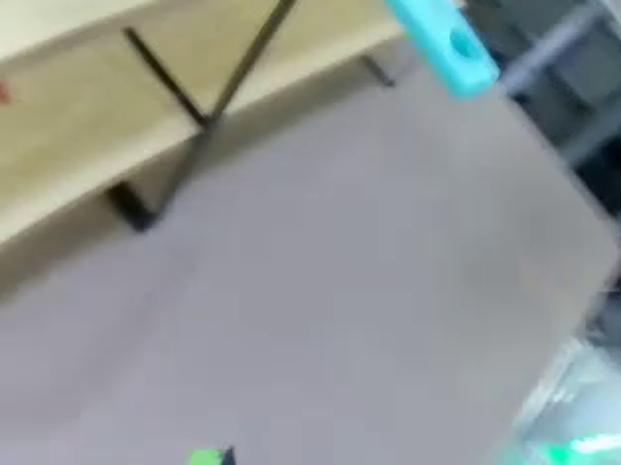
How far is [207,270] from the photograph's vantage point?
26.39 inches

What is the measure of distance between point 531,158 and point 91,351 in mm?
688

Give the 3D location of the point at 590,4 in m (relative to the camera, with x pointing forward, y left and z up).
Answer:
(1.803, -0.752, 0.642)

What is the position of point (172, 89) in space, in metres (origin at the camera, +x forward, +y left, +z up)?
(0.541, 0.108, 0.110)

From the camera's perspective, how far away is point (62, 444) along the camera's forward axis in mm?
532

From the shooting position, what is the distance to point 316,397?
661mm

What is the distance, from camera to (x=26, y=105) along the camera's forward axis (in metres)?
0.472

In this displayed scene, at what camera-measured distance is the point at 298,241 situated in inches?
29.03

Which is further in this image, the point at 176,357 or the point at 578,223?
the point at 578,223

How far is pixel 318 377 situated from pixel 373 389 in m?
0.063

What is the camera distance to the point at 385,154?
85.3cm

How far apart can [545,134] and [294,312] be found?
2102 mm

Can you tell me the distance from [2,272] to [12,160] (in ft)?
0.529

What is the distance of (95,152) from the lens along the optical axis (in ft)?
1.580

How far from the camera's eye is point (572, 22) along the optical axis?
1870 mm

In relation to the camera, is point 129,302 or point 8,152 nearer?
point 8,152

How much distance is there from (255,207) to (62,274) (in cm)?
21.6

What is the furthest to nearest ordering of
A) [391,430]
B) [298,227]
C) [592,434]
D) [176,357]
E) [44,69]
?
[592,434] > [298,227] > [391,430] > [176,357] > [44,69]

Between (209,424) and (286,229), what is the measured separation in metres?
0.226

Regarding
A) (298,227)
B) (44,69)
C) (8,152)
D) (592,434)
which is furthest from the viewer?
(592,434)

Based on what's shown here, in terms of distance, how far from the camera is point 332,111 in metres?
0.847

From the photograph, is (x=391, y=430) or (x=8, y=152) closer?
(x=8, y=152)

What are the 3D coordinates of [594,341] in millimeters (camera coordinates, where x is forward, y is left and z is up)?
(2219, -935, -362)
